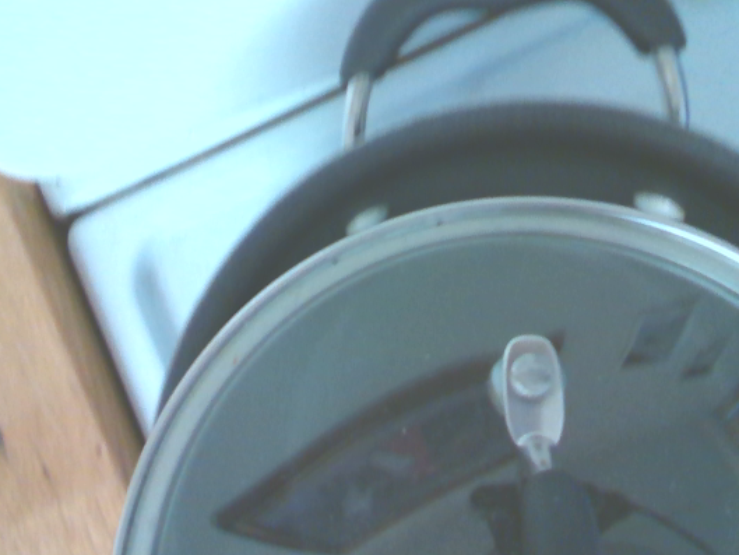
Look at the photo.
Estimate the true distance between the surface at column 53, row 87 and the surface at column 267, row 190.
A) 7.6 cm B) 4.8 cm

A

For the surface at column 489, row 67 and the surface at column 53, row 87, how much farther from the camera is the first?
A) 7.5 cm B) 3.9 cm

B

How far does the camera sit from the surface at column 463, row 80?
A) 12.9 cm B) 19.3 cm C) 8.7 cm D) 28.9 cm

D

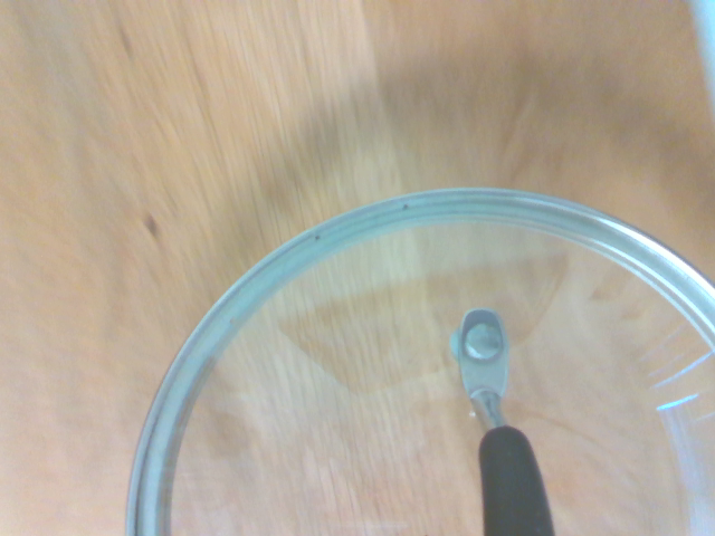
Estimate the true distance between the surface at column 600, row 155 and the surface at column 28, row 58.
A) 8.6 cm B) 17.5 cm

B

How far does the camera sit from the surface at column 499, row 164?
A) 45.1 cm B) 20.8 cm C) 9.6 cm D) 4.4 cm

B

